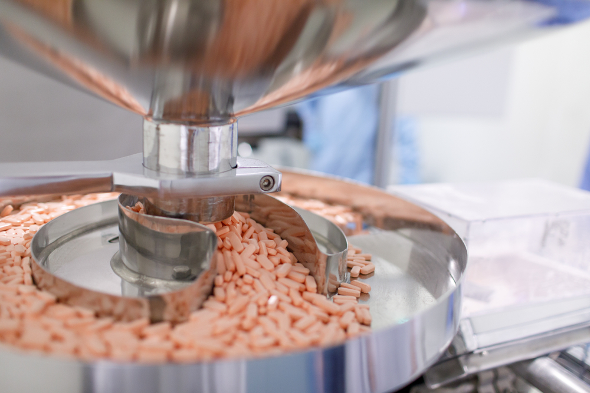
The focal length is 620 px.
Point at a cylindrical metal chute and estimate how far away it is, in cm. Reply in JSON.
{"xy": [190, 162], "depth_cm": 52.9}
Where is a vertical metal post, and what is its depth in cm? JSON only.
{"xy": [384, 133], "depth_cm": 142.0}
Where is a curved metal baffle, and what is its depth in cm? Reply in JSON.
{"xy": [163, 257], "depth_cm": 54.3}
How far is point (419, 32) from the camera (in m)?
0.485
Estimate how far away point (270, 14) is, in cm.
45.3
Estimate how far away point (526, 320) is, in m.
0.697
